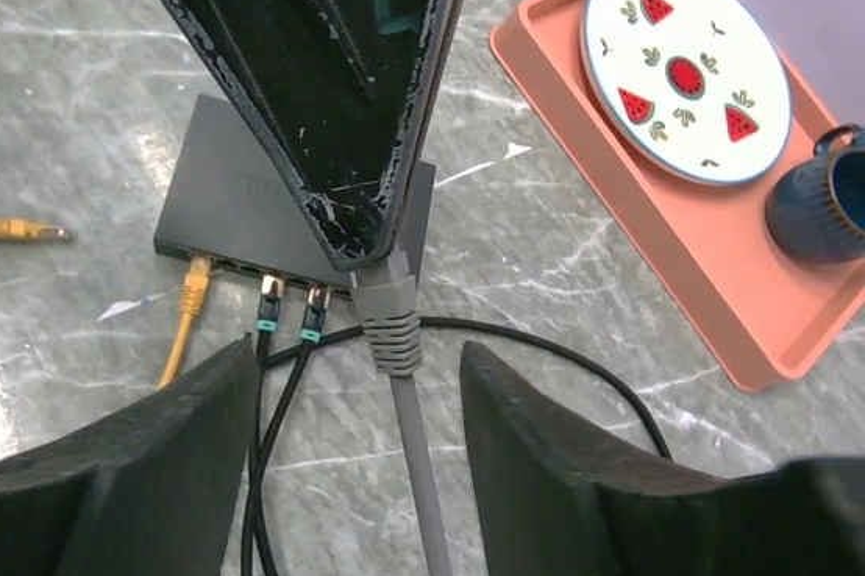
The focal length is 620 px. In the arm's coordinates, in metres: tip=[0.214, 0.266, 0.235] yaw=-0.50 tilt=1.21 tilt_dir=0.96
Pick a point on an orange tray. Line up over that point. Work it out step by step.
Orange tray: at (765, 312)
Going straight down, the gripper lands at: (267, 426)
Error right in the picture ~ 0.379 m
Error up in the picture ~ 0.094 m
Picture right, in the arm's axes = (cos(yaw), sin(yaw)) = (cos(-0.50), sin(-0.50)) = (0.878, -0.479)
Picture up, in the arm's axes = (-sin(yaw), cos(yaw)) = (0.479, 0.878)
Move = error right * picture right + error up * picture up = 0.379 * (0.878, -0.479) + 0.094 * (0.479, 0.878) = (0.378, -0.099) m
New position = tip + move = (0.214, 0.266) + (0.378, -0.099) = (0.592, 0.167) m
Distance to move = sqrt(0.378**2 + (-0.099)**2) = 0.391 m
Lined up to begin with (within 0.02 m)? 0.391 >= 0.02, so no
